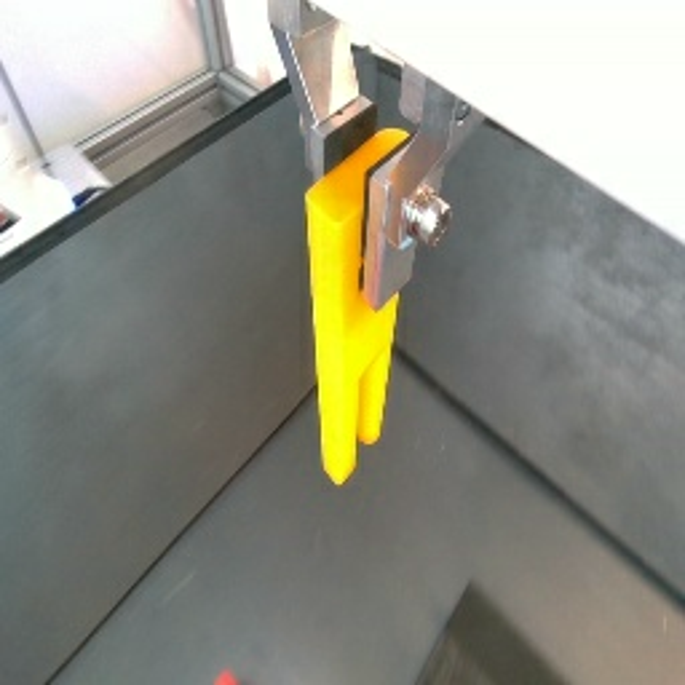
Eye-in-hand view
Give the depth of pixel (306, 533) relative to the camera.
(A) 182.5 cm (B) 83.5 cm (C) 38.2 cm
C
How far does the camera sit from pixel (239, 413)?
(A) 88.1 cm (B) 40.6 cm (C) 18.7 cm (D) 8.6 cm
B
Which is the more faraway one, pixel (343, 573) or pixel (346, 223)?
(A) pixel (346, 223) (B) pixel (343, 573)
B
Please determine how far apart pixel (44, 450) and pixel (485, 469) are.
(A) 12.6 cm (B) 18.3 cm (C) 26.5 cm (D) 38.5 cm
D
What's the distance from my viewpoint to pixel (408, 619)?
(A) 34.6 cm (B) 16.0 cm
A
